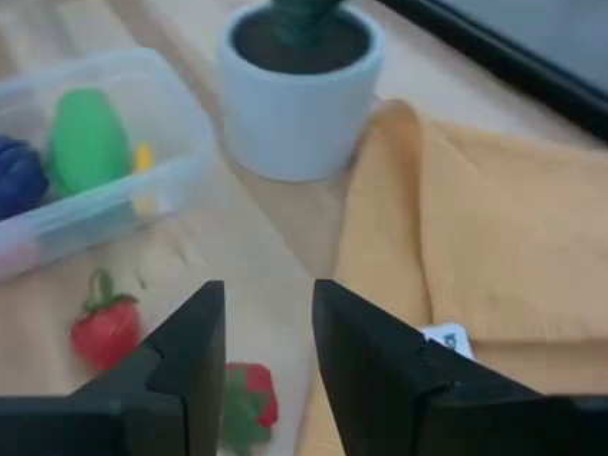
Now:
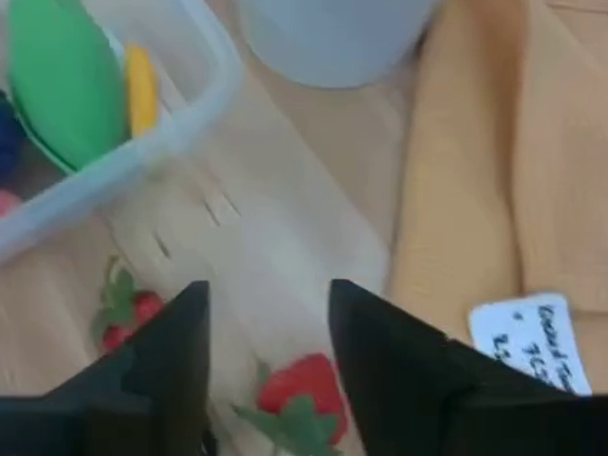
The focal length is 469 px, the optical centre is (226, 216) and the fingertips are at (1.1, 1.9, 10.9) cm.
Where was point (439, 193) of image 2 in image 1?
[365, 252]
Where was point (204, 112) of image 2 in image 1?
[189, 163]
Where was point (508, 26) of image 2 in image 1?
[411, 145]
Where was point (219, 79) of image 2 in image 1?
[201, 143]
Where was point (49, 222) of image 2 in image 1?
[51, 233]
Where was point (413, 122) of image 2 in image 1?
[346, 205]
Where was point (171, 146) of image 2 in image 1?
[160, 182]
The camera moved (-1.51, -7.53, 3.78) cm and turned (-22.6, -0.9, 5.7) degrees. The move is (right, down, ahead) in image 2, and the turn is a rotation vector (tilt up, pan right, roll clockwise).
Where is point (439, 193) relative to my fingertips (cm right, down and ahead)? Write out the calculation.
In image 1: (365, 252)
Lens distortion: small
Corrected for the turn = (365, 252) rotated by (22.6, 0.9, -5.7) degrees = (375, 46)
Parallax in y = 46 − 193 = -147 px
Pixels from centre = 46 − 216 = -170 px
Depth = (focal length × move down − pixels from centre × move ahead) / parallax = (469 × (-7.53) − (-170) × 3.78) / (-147) = (-3531.57 − (-642.6)) / (-147) = -2888.97 / (-147) = 19.7 cm
Right of the camera = (x − centre x) × depth / focal length = (439 − 226) × 19.7 / 469 = 8.9 cm
Down from the camera = (y − centre y) × depth / focal length = (193 − 216) × 19.7 / 469 = -1.0 cm
From the fingertips = (right, down, depth) − fingertips = (8.9, -1.0, 19.7) − (1.1, 1.9, 10.9) = (7.8, -2.9, 8.8) cm
Between the fingers? no
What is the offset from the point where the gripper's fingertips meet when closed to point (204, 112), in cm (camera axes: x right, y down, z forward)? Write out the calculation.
In image 1: (189, 163)
Lens distortion: small
Corrected for the turn = (189, 163) rotated by (22.6, 0.9, -5.7) degrees = (176, -39)
Parallax in y = -39 − 112 = -151 px
Pixels from centre = -39 − 216 = -255 px
Depth = (focal length × move down − pixels from centre × move ahead) / parallax = (469 × (-7.53) − (-255) × 3.78) / (-151) = (-3531.57 − (-963.9)) / (-151) = -2567.67 / (-151) = 17.0 cm
Right of the camera = (x − centre x) × depth / focal length = (204 − 226) × 17.0 / 469 = -0.8 cm
Down from the camera = (y − centre y) × depth / focal length = (112 − 216) × 17.0 / 469 = -3.8 cm
From the fingertips = (right, down, depth) − fingertips = (-0.8, -3.8, 17.0) − (1.1, 1.9, 10.9) = (-1.9, -5.7, 6.1) cm
Between the fingers? no
